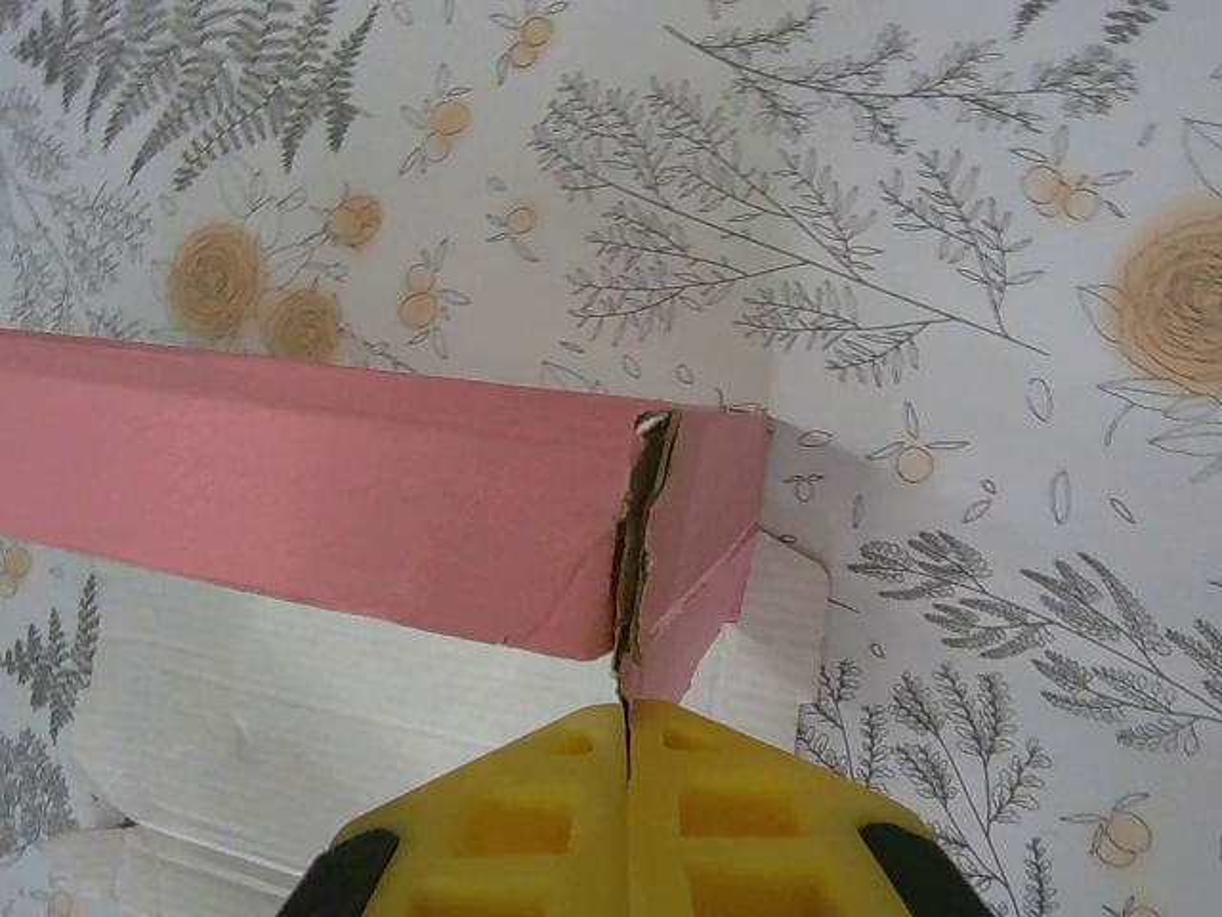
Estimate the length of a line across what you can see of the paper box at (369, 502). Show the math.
Actual span ≈ 3.1 cm
Edge pixels: (356, 611), (386, 372)
Apparent span = √((386 − 356)² + (611 − 372)²) = 241 px
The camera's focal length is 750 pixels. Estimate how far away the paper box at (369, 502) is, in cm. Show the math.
Depth = focal length × actual span / apparent span = 750 × 3.1 / 241 = 9.6 cm
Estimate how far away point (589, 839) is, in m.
0.062
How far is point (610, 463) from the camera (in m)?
0.086
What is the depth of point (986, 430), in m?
0.188
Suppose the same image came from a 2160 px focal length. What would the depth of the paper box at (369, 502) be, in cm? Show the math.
Depth = focal length × actual span / apparent span = 2160 × 3.1 / 241 = 27.8 cm
